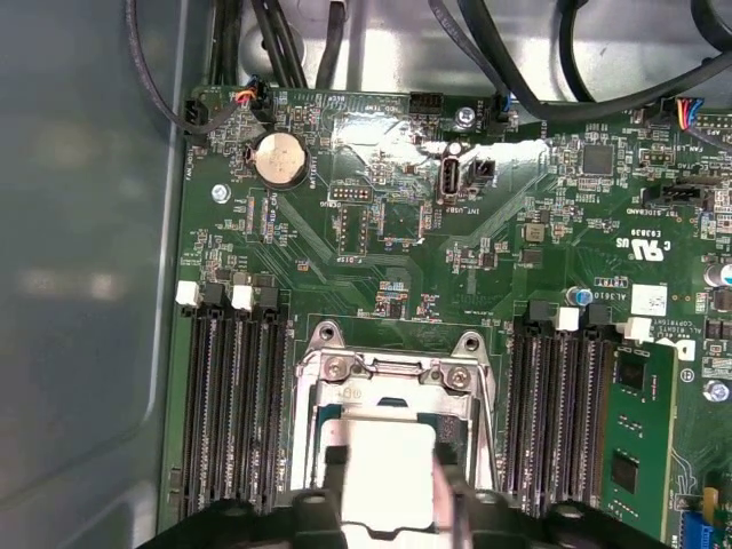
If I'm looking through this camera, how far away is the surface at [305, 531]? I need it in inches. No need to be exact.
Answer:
Approximately 4 in
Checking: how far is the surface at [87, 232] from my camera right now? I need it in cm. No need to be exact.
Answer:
Approximately 13 cm
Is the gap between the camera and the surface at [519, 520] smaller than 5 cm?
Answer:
No
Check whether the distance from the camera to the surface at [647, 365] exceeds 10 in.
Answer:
No
